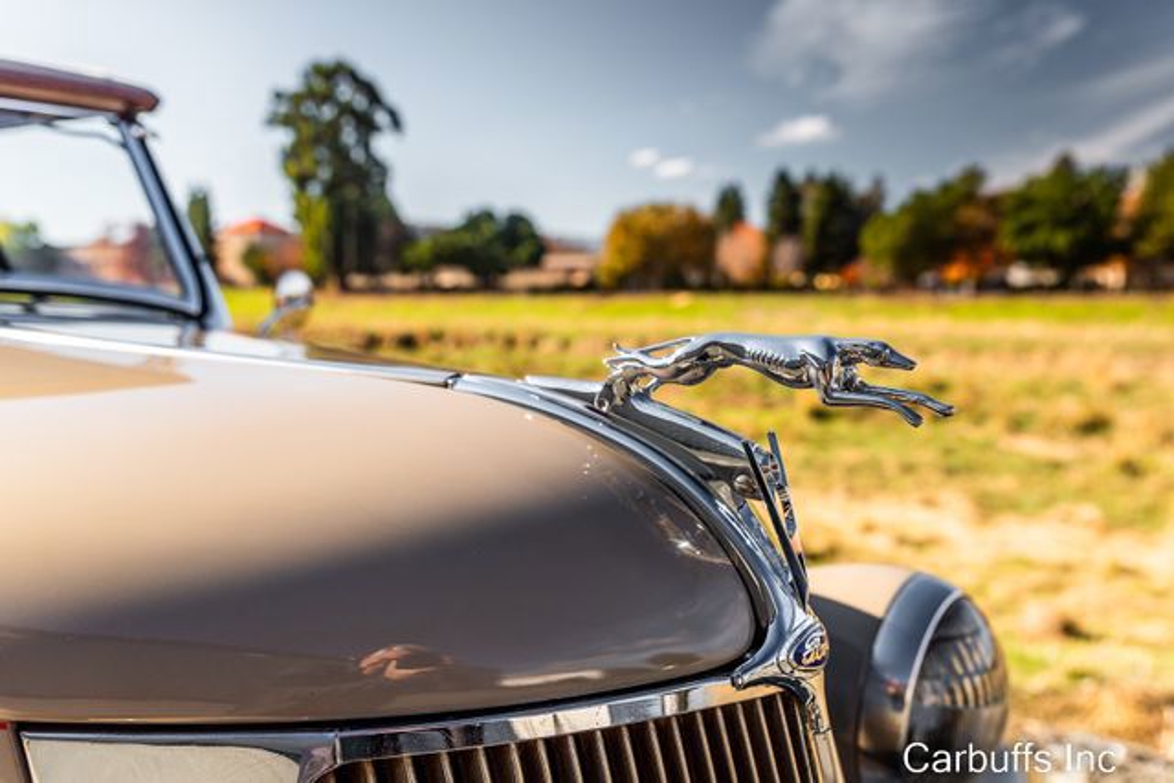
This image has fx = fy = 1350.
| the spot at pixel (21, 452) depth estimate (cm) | 70.4 |
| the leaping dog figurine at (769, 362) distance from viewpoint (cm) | 74.0 |
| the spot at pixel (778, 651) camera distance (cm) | 72.2 |
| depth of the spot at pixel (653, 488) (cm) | 74.9 |
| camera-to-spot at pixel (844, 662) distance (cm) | 83.5 |
